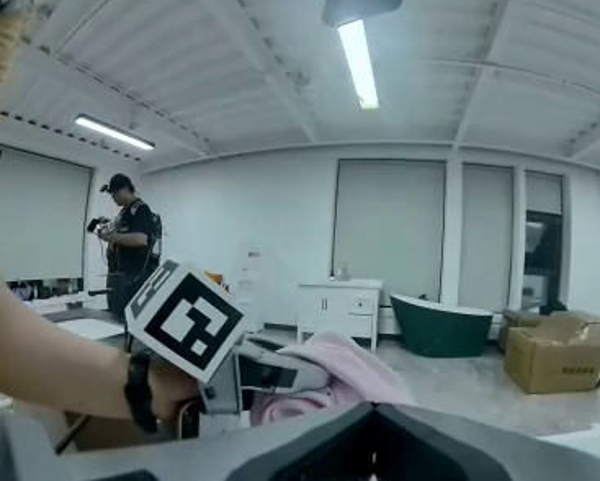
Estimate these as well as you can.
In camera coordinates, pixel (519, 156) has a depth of 98.4 inches.
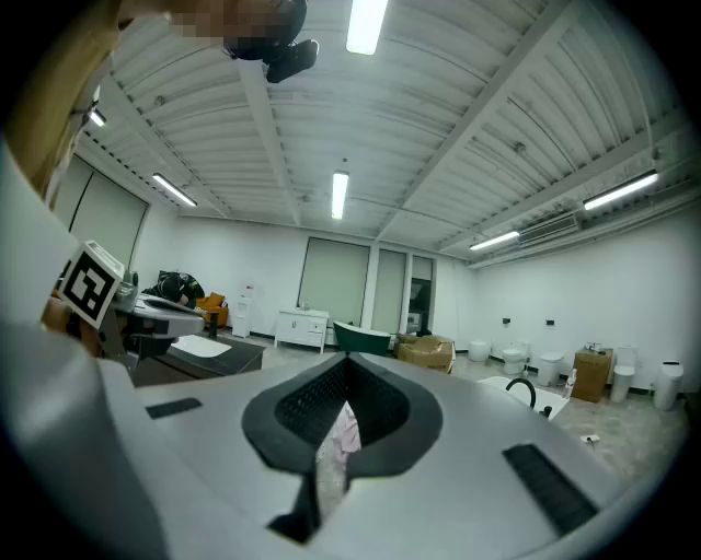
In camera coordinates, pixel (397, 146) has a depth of 59.8 inches.
